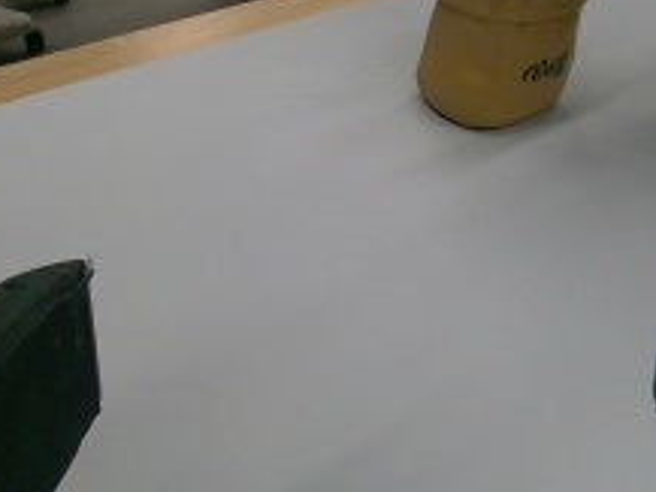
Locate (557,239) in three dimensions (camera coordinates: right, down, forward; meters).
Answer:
(0.101, -0.003, 0.290)

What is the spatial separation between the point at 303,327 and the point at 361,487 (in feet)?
0.23

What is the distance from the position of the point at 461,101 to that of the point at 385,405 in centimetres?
18.8

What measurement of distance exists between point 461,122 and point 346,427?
0.20 meters

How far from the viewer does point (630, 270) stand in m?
0.28

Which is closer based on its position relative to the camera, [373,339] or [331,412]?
[331,412]

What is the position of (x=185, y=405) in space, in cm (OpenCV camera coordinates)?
(-4.9, 5.5, 22.2)

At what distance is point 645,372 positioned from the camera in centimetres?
23.7

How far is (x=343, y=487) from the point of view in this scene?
201 mm

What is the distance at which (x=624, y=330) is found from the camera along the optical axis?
25.2 centimetres

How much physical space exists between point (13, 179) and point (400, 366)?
0.21m

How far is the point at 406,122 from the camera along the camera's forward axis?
0.36m

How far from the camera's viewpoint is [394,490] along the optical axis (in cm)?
20.1

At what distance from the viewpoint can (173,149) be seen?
1.122ft

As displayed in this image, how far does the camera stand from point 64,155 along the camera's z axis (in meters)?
0.34

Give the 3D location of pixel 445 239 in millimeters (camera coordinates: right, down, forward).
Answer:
(52, -3, 289)

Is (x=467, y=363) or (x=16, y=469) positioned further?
(x=467, y=363)

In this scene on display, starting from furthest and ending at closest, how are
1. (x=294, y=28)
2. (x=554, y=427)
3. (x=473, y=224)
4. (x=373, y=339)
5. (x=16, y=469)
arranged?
1. (x=294, y=28)
2. (x=473, y=224)
3. (x=373, y=339)
4. (x=554, y=427)
5. (x=16, y=469)

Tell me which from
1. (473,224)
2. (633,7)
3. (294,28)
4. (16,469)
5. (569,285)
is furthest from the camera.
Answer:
(633,7)

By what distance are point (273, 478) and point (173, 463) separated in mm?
32

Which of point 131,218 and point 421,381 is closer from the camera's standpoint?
point 421,381

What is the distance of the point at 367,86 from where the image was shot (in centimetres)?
39.5

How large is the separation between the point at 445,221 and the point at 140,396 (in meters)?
0.15
